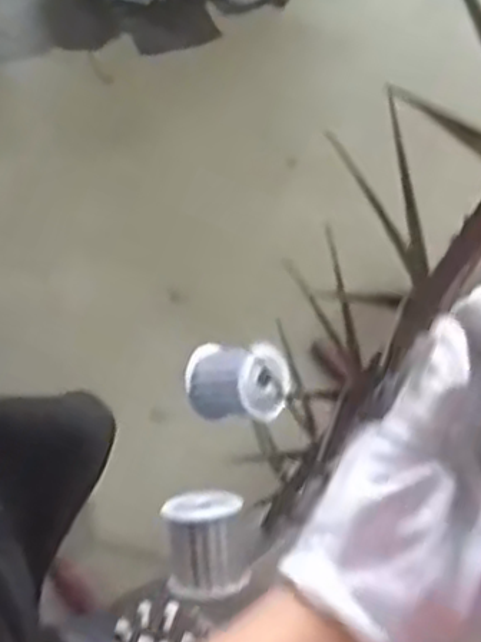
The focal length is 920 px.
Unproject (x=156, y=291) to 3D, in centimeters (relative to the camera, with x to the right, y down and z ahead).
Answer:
(-7.5, -2.6, 81.3)

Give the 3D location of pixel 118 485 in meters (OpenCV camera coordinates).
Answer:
(-0.097, 0.129, 0.731)

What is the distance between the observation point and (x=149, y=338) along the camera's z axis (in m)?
0.79

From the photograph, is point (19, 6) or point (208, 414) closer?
point (208, 414)

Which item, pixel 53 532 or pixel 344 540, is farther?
pixel 53 532

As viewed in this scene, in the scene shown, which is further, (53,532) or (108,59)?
(108,59)

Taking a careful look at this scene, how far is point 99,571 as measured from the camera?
69.7cm

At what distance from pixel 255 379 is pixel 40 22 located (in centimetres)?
55.4

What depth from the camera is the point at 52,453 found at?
436 millimetres

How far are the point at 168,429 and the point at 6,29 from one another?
19.42 inches

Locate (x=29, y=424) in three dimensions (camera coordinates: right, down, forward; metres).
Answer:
(-0.093, 0.045, 0.402)

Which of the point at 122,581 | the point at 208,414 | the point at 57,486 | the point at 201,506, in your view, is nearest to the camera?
the point at 57,486

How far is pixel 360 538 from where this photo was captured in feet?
1.12

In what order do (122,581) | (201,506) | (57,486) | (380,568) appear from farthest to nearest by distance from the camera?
(122,581) → (201,506) → (57,486) → (380,568)

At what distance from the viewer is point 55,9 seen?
0.96 m

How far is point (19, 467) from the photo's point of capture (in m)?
0.40

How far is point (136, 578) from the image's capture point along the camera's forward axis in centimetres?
70.2

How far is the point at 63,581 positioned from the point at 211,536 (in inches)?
7.00

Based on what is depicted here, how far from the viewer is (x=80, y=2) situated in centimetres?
95.3

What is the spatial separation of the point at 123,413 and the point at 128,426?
0.01m

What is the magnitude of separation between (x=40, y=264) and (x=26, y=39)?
306 mm

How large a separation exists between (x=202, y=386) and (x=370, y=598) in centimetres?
30.3

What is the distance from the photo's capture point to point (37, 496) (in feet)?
1.45
